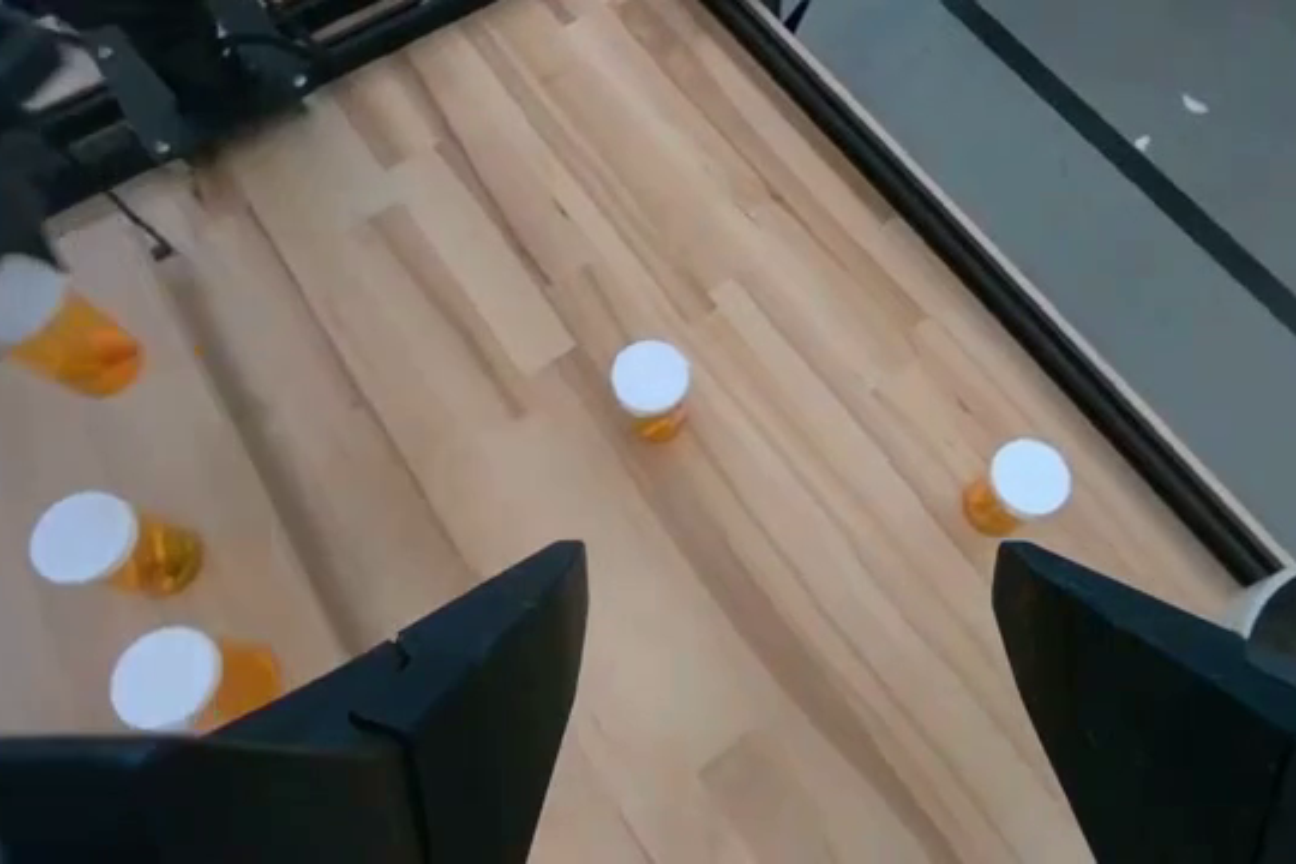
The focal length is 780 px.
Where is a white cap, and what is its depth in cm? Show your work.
Pixel: (85, 538)
Edge pixels: (32, 538), (135, 538)
Span in pixels = 135 - 32 = 103 px
Real span ~ 4.6 cm
Distance from the camera = focal length * real span / span in pixels = 780 * 4.6 / 103 = 34.8 cm
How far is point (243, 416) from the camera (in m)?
0.511
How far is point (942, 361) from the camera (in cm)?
53.8
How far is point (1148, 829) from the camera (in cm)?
7.5
